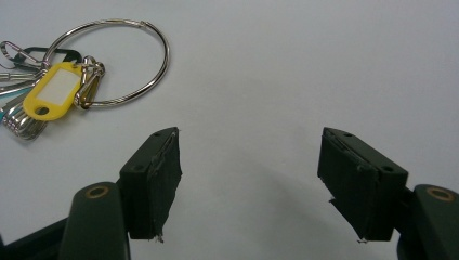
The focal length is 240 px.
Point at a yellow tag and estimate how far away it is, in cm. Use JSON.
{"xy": [48, 100], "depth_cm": 13.9}
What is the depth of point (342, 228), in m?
0.118
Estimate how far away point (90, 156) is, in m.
0.137
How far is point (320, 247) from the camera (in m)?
0.114
